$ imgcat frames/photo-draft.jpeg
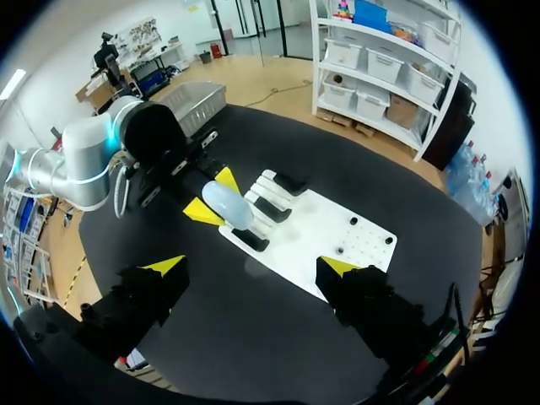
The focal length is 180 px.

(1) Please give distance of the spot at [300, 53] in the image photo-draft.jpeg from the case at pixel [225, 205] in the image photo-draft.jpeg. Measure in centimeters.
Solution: 361
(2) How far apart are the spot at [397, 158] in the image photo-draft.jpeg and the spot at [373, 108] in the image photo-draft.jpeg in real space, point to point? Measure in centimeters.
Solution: 48
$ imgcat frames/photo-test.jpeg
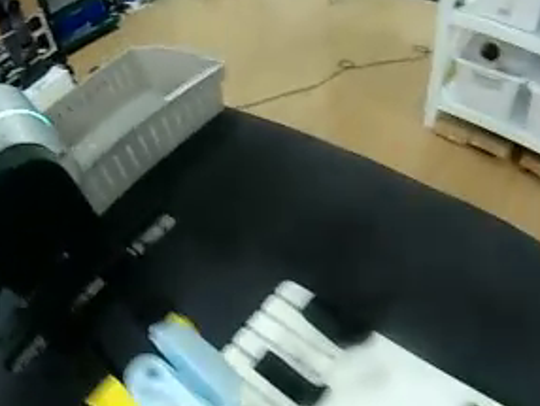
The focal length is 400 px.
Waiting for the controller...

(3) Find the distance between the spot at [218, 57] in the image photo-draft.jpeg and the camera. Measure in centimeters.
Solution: 312
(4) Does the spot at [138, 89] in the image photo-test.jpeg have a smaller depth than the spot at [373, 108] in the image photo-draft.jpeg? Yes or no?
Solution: yes
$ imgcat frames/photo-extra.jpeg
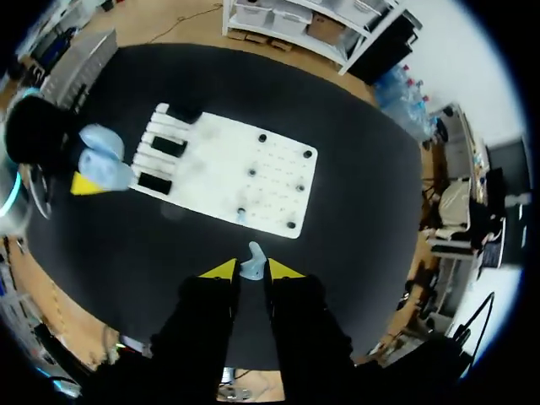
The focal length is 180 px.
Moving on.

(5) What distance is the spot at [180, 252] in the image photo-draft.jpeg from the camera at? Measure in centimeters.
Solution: 30
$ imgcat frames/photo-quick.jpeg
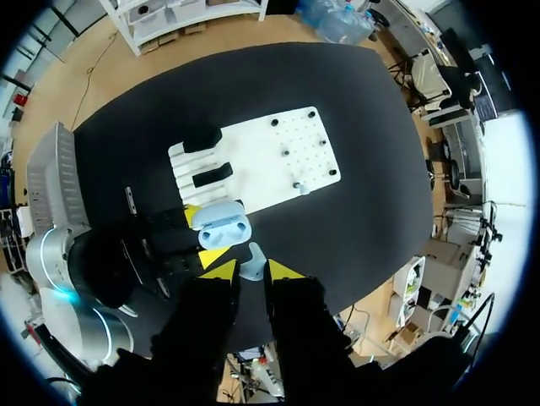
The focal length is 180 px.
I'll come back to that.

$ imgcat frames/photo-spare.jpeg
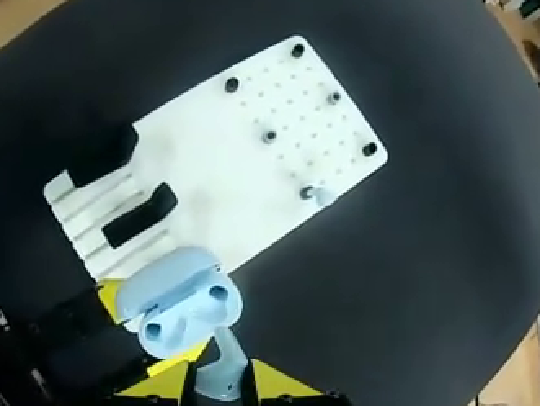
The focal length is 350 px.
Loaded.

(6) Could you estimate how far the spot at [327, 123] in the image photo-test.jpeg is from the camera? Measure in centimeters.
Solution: 178
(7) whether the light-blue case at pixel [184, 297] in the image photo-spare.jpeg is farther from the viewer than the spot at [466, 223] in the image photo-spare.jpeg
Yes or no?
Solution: no
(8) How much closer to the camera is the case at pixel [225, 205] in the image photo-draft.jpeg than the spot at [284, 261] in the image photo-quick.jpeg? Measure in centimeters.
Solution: 18
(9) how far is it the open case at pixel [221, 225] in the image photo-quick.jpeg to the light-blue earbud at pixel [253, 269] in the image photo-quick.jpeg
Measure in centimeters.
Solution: 6
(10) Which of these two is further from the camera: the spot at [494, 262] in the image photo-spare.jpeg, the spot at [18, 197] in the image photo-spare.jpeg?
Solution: spot at [494, 262] in the image photo-spare.jpeg
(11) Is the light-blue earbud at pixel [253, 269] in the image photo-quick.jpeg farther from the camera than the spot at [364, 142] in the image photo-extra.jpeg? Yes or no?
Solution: no
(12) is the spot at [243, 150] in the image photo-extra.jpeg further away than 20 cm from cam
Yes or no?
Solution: yes
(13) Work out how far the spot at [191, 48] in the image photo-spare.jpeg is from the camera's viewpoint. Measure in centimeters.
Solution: 31
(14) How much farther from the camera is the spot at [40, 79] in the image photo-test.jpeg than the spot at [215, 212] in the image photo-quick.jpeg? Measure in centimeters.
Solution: 213
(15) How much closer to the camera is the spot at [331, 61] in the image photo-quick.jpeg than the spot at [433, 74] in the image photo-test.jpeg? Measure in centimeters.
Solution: 119
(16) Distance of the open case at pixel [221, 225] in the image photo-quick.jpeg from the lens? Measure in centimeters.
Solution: 15
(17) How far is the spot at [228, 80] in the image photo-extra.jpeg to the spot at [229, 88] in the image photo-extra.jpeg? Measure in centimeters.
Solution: 2
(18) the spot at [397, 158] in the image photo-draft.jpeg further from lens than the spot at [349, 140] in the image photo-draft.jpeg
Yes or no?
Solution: yes
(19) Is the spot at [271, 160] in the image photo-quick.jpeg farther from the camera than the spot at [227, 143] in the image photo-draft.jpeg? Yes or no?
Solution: no
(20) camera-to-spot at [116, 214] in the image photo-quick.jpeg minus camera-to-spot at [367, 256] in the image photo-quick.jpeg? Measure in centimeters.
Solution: -8
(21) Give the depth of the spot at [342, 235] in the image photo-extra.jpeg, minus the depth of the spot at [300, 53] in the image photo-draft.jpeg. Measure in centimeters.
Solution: -215
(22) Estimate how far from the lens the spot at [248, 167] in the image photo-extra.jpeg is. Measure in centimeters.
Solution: 27
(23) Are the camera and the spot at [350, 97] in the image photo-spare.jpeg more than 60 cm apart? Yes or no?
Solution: no
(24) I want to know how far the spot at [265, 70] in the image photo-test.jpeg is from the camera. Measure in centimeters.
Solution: 219
